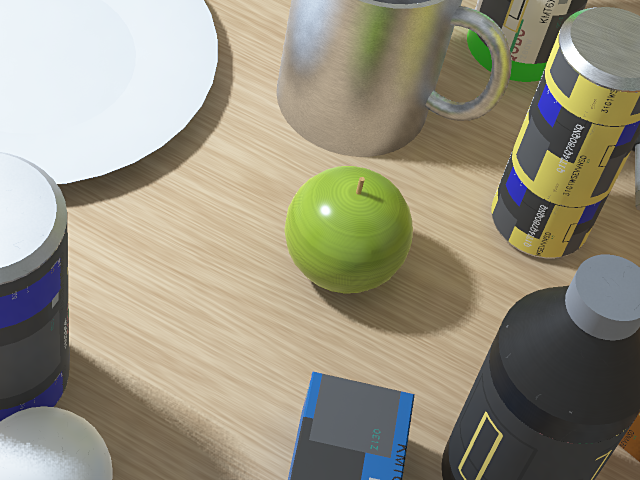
When the mug located at column 377, row 70 and pixel column 62, row 250 are compared by distance to the camera, the closer is pixel column 62, row 250.
In the comparison between the bottle located at column 555, row 382 and the can located at column 573, row 135, the closer to the camera is the bottle.
Relative to the camera, pixel column 466, row 376 sits at a depth of 0.637 meters.
Seen from the camera, pixel column 522, row 34 lies at a depth of 0.736 meters.
